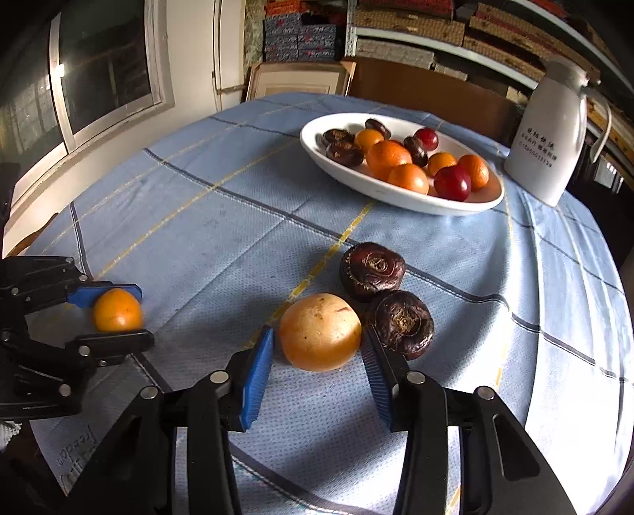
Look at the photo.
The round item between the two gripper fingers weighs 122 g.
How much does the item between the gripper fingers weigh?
122 g
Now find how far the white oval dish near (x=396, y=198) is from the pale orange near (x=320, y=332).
Approx. 13.3 cm
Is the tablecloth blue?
Yes, the tablecloth is blue.
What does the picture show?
Black gripper fingers with blue pads reach toward a round, pale orange item beside two dark, wrinkled ones on a cloth-covered table, with a plate of fruit and a white pitcher behind.
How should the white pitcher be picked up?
Hold it upright by its handle.
